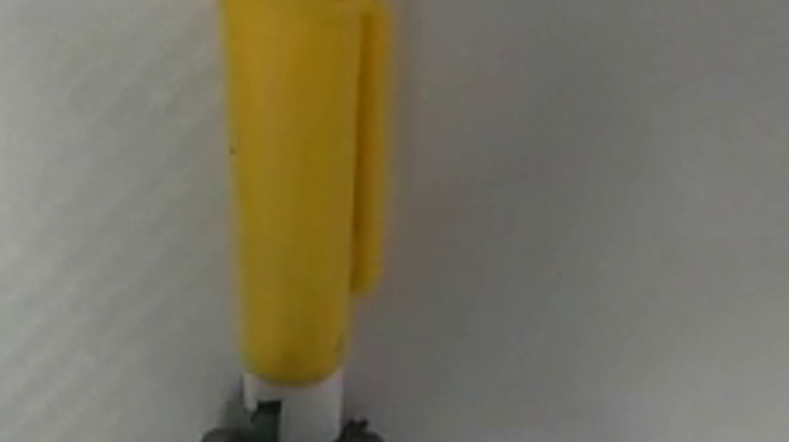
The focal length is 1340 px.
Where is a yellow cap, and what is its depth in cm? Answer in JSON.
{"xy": [303, 25], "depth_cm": 11.0}
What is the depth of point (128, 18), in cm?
11.9
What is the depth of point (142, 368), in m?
0.14
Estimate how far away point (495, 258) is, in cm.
13.2
